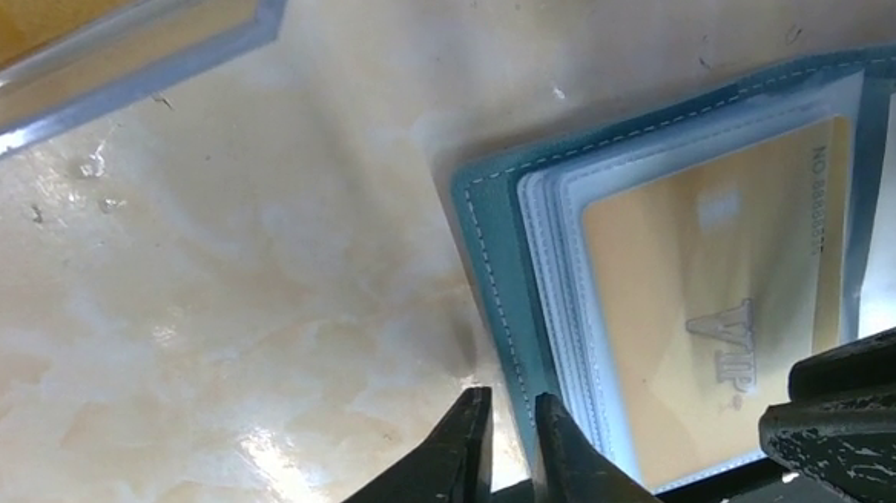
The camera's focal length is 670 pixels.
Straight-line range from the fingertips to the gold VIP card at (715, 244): 5.7 centimeters.
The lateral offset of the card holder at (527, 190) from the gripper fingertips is 0.3 centimeters right.
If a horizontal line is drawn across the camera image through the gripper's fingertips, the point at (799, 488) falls below it.
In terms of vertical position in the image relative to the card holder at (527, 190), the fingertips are further down.
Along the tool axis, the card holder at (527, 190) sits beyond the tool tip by 1.6 centimeters.
